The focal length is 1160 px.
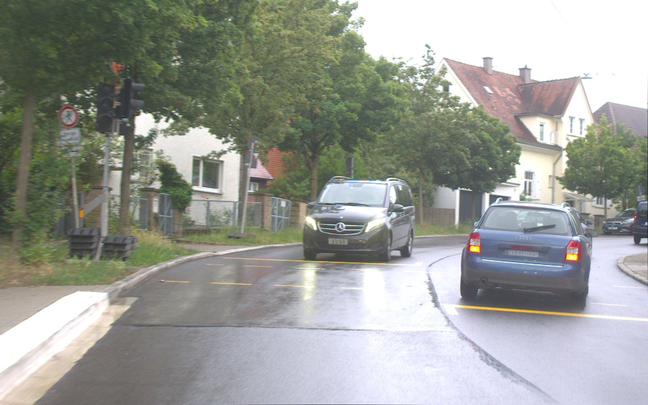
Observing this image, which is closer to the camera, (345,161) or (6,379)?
(6,379)

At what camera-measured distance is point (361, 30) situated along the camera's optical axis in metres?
36.8

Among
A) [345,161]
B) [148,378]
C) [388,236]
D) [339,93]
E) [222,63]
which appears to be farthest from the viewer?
[345,161]

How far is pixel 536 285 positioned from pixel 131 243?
23.9 ft

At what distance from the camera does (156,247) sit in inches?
796

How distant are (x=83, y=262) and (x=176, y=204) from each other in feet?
65.1

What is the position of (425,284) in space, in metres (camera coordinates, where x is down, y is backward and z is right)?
(1.33, -18.01, 1.61)

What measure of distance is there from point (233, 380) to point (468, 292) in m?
7.24

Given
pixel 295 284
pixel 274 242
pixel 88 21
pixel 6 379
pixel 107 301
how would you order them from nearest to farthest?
pixel 6 379
pixel 107 301
pixel 88 21
pixel 295 284
pixel 274 242

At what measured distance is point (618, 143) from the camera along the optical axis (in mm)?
64758

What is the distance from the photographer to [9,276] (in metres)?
15.3

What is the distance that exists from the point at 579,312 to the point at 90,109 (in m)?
10.9

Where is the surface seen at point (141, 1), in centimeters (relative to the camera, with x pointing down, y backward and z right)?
(-283, -1678, -261)

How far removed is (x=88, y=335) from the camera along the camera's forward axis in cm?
1101

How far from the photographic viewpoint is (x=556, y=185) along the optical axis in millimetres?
72453

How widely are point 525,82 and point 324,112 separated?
40.8 meters

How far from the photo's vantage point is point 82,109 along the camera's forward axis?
22.1m

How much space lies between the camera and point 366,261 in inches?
963

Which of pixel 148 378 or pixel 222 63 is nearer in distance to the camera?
pixel 148 378

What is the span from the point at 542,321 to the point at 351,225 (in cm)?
1053

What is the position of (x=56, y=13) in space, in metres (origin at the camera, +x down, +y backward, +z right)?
(-2.37, -14.94, -3.43)

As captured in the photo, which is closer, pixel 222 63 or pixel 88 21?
pixel 88 21

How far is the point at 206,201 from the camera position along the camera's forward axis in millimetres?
42912
